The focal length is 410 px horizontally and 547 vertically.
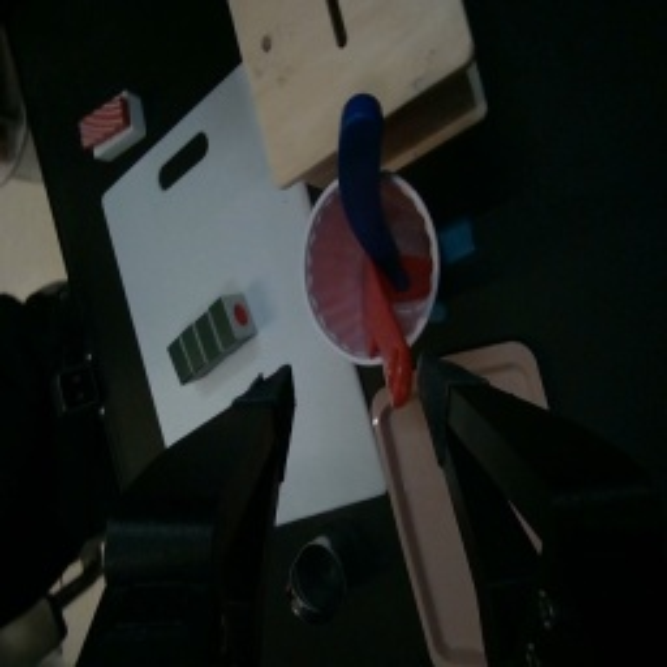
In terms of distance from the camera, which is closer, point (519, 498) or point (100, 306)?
point (519, 498)

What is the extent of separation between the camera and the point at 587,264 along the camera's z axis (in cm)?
30.8

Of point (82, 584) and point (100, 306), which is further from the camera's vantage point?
point (82, 584)

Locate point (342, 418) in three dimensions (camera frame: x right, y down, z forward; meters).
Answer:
(0.006, 0.061, 0.397)

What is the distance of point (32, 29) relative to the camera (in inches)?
20.95

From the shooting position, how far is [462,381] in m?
0.117

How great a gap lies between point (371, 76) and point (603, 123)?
178 mm

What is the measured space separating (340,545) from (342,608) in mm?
62

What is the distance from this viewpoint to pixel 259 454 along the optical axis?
10.8 cm

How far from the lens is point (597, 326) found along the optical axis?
0.308 m

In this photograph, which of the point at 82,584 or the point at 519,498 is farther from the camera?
the point at 82,584

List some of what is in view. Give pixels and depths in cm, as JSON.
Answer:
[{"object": "red knife", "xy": [392, 326], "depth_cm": 26.9}, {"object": "blue knife", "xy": [360, 144], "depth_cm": 21.9}]

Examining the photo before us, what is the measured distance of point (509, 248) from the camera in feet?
1.080

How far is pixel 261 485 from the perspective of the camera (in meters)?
0.118

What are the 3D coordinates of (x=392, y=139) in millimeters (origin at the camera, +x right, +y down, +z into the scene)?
(48, -124, 346)

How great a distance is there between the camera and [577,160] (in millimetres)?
306

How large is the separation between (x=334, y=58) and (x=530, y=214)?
6.94 inches

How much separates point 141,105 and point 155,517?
0.493 metres
